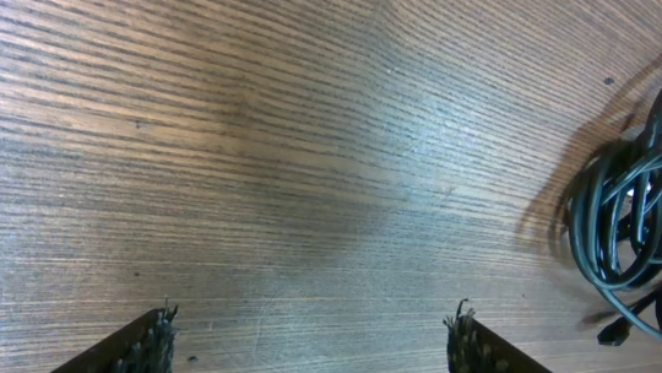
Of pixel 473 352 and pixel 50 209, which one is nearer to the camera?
pixel 473 352

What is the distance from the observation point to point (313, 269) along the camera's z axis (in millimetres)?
161

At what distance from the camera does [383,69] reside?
14.2 centimetres

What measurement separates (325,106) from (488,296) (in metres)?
0.157

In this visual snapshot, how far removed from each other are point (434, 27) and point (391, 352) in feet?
0.509

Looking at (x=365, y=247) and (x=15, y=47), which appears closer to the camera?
(x=15, y=47)

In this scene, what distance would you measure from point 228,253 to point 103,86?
67 millimetres

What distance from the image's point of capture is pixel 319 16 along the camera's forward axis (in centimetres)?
12.5

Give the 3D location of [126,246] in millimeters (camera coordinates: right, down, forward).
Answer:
(-64, 19, 122)

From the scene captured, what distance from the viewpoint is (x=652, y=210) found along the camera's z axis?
23.3 cm

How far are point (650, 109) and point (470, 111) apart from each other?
0.467 feet

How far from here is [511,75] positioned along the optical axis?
172 mm

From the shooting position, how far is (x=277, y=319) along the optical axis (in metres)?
0.162

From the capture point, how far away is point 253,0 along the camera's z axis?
0.375 ft

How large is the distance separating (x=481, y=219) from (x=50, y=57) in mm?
183

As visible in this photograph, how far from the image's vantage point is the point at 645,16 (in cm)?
20.0

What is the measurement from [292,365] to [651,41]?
24.1 cm

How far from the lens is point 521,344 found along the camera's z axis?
269mm

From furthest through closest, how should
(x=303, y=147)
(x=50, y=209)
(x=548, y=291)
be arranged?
(x=548, y=291) → (x=303, y=147) → (x=50, y=209)

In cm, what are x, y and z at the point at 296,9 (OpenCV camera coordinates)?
(-1.1, -5.4, 12.1)

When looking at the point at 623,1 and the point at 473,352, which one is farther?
the point at 623,1

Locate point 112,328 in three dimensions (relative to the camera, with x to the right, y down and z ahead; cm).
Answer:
(-7.4, 4.8, 12.9)

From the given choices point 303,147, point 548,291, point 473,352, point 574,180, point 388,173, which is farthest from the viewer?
point 548,291
